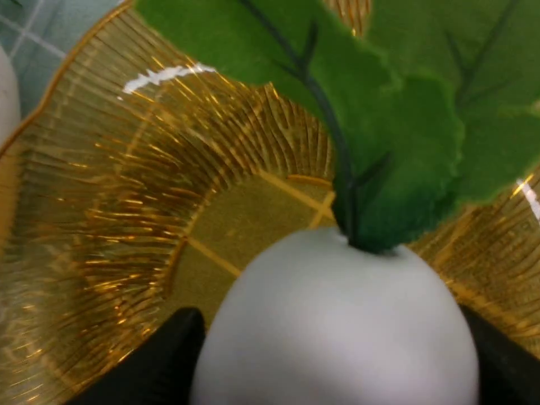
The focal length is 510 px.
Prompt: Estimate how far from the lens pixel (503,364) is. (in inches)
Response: 3.3 inches

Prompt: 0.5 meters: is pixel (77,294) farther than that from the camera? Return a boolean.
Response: false

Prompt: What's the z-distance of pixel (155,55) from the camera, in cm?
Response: 21.3 centimeters

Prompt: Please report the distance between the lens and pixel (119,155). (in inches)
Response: 8.9 inches

